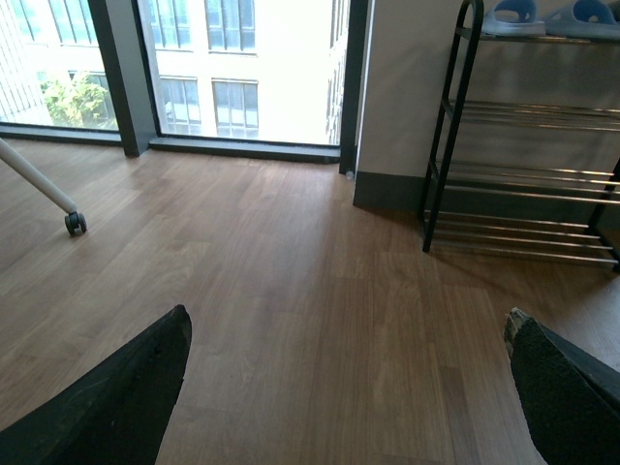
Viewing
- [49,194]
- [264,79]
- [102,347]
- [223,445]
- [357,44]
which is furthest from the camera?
[264,79]

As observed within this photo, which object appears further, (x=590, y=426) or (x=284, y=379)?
(x=284, y=379)

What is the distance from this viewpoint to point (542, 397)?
81mm

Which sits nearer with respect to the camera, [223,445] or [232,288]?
[223,445]

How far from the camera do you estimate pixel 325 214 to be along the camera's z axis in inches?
45.69

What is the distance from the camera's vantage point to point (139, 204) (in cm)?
119.3

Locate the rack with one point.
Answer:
(524, 173)

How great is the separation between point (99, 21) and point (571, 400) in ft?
5.62

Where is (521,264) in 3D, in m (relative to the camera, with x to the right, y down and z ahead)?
(0.523, 0.067, 0.944)

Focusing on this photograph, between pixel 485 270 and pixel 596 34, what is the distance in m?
0.52

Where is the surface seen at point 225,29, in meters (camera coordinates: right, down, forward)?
(-0.319, -0.793, 1.459)

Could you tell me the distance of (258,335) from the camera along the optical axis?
741 mm

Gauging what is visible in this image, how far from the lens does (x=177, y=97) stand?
1.64 meters

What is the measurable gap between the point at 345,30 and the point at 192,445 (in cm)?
137.3

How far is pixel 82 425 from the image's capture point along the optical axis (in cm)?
6.1

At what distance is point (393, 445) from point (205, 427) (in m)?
0.28

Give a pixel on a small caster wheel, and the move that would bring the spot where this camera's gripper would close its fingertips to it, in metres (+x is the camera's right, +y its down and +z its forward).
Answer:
(76, 223), offset (-0.641, -0.061, 0.939)

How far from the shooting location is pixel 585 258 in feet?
3.10

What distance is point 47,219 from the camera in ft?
3.63
